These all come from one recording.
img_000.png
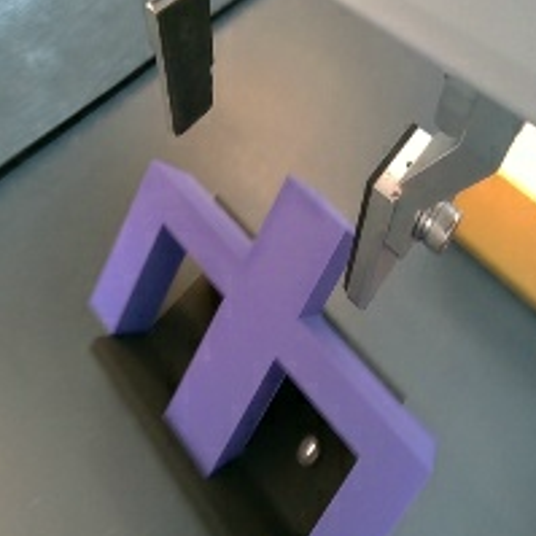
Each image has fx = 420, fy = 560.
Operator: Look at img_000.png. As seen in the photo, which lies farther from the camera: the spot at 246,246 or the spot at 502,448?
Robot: The spot at 502,448 lies farther out.
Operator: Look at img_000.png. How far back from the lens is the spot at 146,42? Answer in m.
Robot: It's roughly 0.326 m from the lens.
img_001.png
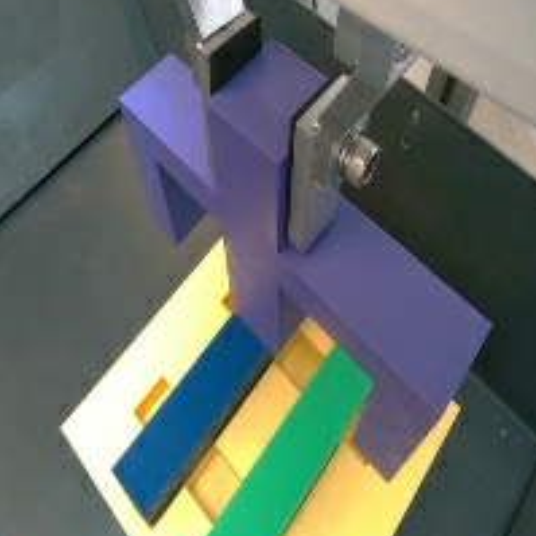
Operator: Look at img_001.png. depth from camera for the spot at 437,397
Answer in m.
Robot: That's 0.126 m.
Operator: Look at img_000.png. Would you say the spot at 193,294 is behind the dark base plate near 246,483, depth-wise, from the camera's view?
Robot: yes
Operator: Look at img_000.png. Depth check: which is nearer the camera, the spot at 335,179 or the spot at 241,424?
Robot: The spot at 241,424 is nearer.
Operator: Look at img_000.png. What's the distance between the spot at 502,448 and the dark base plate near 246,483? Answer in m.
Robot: They're about 0.137 m apart.
